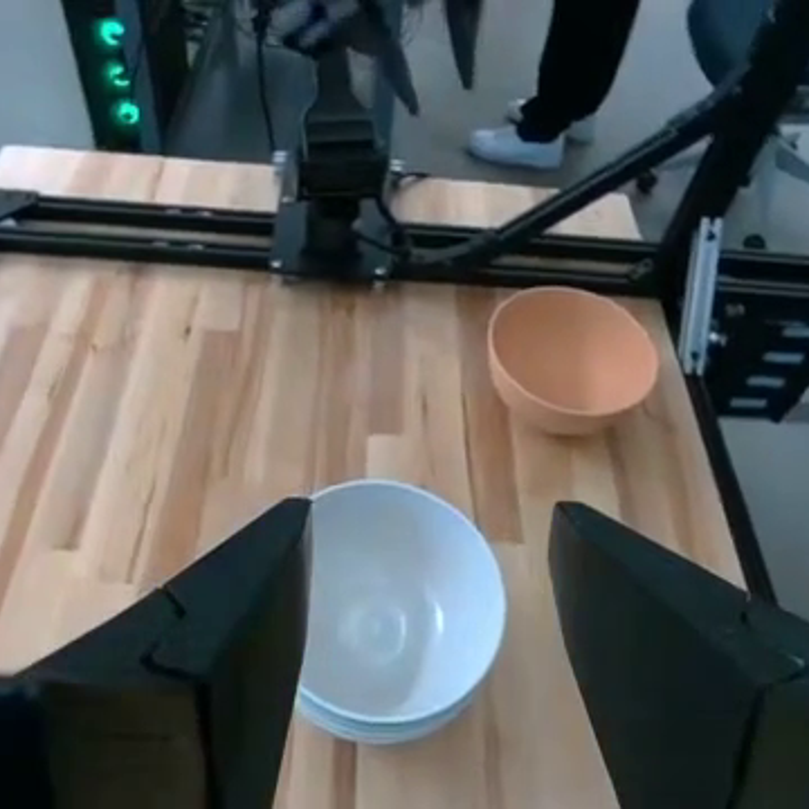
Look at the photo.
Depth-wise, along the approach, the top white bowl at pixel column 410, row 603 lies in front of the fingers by 0.320 meters.
